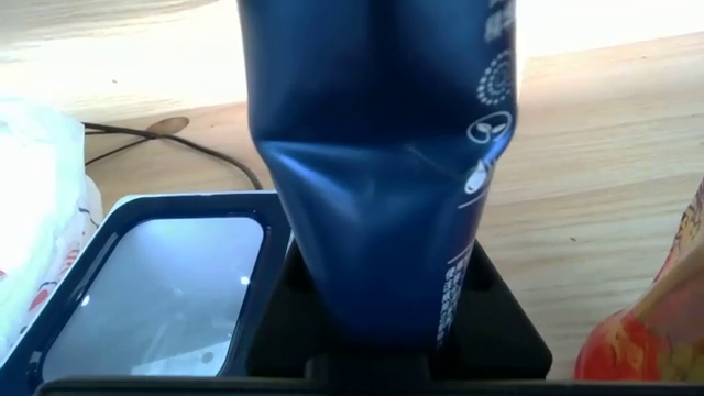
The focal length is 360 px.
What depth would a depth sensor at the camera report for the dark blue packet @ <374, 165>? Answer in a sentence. It's about 5.0 centimeters away.
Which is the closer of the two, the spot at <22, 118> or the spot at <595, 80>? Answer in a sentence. The spot at <22, 118> is closest.
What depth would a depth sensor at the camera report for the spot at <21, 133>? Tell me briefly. Depth: 22.8 centimeters.
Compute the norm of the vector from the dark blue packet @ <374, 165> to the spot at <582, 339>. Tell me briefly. Straight line: 16.4 centimeters.
